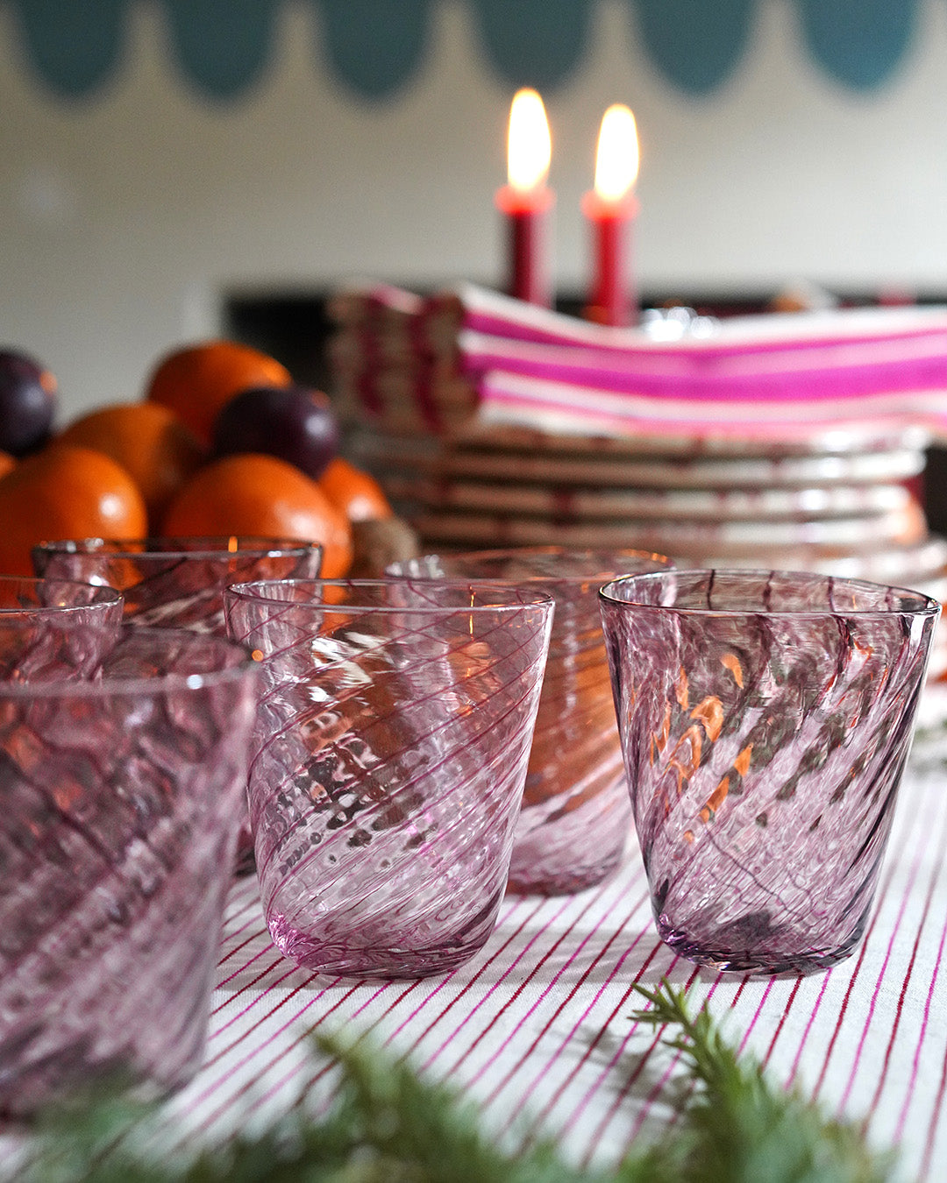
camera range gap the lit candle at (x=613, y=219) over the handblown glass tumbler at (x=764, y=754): 454 mm
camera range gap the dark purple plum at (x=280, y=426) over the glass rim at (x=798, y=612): 182 mm
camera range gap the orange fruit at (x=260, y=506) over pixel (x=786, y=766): 172 mm
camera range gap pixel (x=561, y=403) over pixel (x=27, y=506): 106 mm
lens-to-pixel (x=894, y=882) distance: 607 mm
